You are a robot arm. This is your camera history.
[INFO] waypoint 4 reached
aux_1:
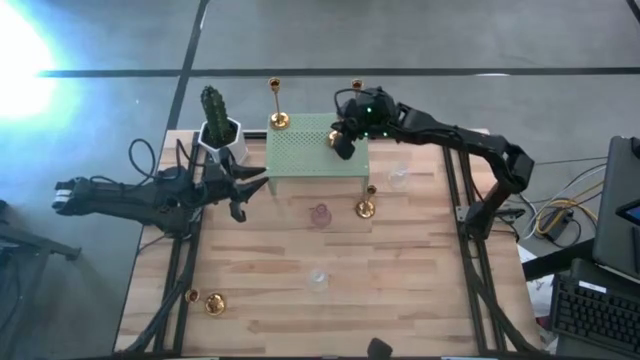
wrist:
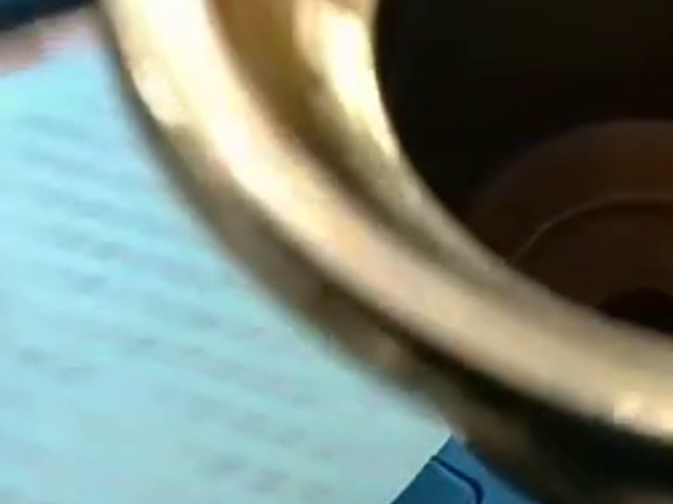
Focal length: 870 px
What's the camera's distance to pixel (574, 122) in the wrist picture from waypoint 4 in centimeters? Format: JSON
{"estimate_cm": 11.4}
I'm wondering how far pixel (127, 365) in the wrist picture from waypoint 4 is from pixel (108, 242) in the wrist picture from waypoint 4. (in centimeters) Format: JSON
{"estimate_cm": 4.0}
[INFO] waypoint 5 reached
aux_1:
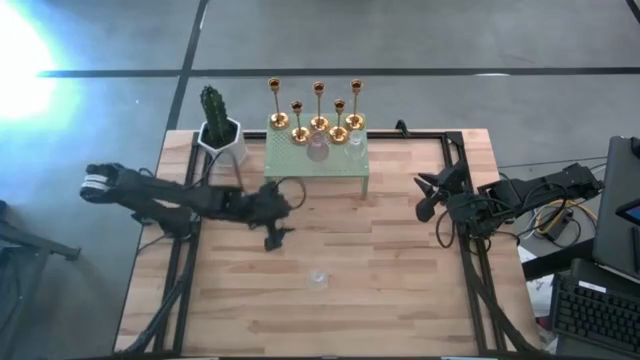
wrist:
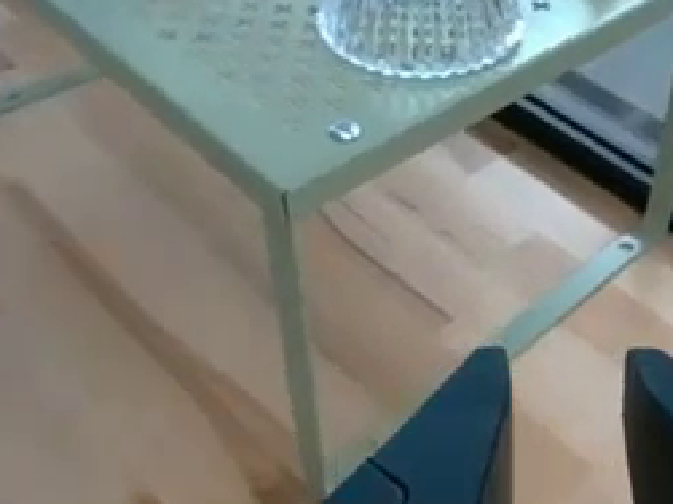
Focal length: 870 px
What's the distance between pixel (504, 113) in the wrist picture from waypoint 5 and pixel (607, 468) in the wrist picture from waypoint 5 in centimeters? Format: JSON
{"estimate_cm": 23.2}
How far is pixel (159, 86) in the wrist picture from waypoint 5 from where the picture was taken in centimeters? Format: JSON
{"estimate_cm": 27.6}
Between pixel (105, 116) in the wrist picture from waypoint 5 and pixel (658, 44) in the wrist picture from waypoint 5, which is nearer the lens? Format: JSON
{"estimate": "pixel (105, 116) in the wrist picture from waypoint 5"}
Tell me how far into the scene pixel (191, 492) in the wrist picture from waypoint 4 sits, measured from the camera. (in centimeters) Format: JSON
{"estimate_cm": 20.6}
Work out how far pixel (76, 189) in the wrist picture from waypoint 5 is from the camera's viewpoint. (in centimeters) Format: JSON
{"estimate_cm": 47.7}
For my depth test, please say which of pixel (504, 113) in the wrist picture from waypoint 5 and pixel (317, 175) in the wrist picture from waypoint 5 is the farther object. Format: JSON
{"estimate": "pixel (504, 113) in the wrist picture from waypoint 5"}
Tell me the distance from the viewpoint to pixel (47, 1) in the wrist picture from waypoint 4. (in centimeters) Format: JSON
{"estimate_cm": 54.7}
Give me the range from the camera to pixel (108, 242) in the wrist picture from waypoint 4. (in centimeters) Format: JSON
{"estimate_cm": 25.1}
